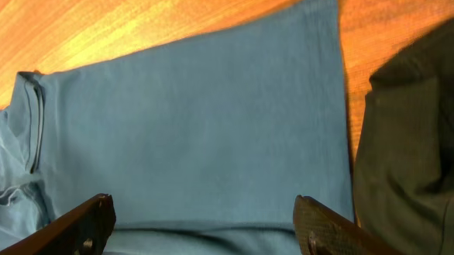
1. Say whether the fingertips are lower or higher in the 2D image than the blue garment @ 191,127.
Lower
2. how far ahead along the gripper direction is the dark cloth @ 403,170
0.074 m
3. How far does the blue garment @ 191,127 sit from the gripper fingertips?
0.200 m
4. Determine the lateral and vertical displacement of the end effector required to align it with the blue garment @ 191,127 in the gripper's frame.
0.015 m left, then 0.064 m down
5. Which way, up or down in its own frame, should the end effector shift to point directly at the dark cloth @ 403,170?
Down
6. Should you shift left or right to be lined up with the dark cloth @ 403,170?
Right
